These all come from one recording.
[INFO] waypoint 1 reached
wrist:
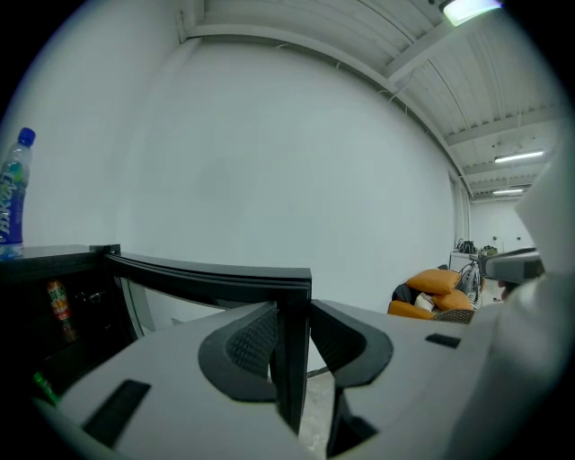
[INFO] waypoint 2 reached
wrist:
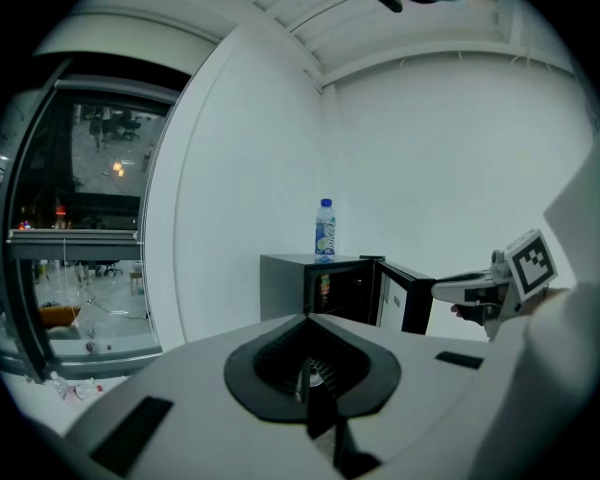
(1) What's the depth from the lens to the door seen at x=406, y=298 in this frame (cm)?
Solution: 20.3
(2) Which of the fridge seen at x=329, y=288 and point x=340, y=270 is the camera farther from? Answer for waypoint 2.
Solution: fridge seen at x=329, y=288
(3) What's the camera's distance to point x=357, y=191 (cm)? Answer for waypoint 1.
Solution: 76.1
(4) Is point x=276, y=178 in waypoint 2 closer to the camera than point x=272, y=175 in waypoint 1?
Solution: No.
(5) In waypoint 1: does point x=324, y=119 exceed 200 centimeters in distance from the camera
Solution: No.
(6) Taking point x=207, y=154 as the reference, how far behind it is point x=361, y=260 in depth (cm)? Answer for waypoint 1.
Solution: 25.2
